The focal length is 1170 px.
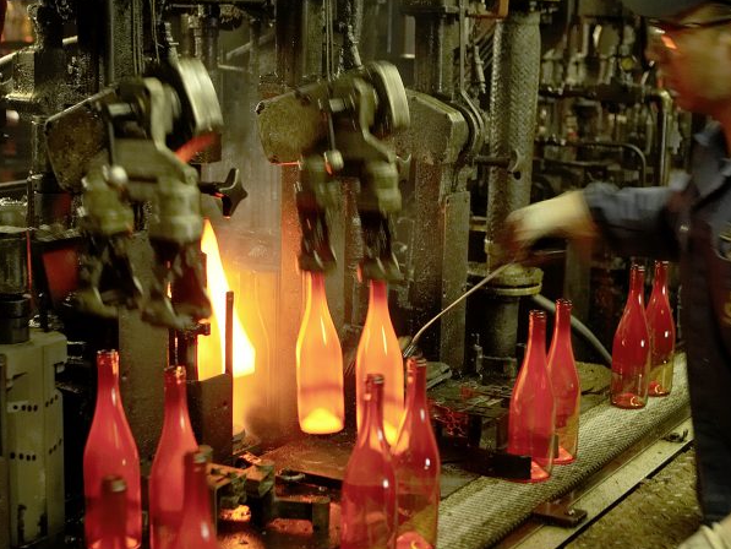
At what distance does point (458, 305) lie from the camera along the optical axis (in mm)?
3684

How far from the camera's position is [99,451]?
8.01ft

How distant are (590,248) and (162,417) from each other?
106 centimetres

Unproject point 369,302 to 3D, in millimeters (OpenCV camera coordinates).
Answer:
(10, 73, 3101)

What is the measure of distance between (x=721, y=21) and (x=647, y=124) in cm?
422

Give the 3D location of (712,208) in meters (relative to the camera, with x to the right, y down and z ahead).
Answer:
(0.61, -0.11, 2.02)

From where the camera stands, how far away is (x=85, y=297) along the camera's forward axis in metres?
1.94

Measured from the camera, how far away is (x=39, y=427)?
2.41 metres

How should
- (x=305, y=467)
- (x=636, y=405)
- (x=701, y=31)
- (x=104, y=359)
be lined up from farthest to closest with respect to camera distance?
1. (x=636, y=405)
2. (x=305, y=467)
3. (x=104, y=359)
4. (x=701, y=31)

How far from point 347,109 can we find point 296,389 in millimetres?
1086

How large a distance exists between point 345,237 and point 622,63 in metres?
2.83

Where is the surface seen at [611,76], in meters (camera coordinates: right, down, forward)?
(1.31, -1.05, 6.16)

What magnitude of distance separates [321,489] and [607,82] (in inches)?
151

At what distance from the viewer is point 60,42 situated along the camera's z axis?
155 inches

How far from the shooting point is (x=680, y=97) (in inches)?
80.9

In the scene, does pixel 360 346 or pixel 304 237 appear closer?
pixel 304 237

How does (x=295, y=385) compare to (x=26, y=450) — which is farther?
(x=295, y=385)

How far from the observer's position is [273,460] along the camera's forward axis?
299 centimetres

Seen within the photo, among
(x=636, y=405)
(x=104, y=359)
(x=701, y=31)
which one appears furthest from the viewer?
(x=636, y=405)

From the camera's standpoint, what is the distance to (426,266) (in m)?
3.60

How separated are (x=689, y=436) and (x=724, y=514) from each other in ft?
4.45

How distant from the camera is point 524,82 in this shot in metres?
3.82

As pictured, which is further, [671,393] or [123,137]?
[671,393]
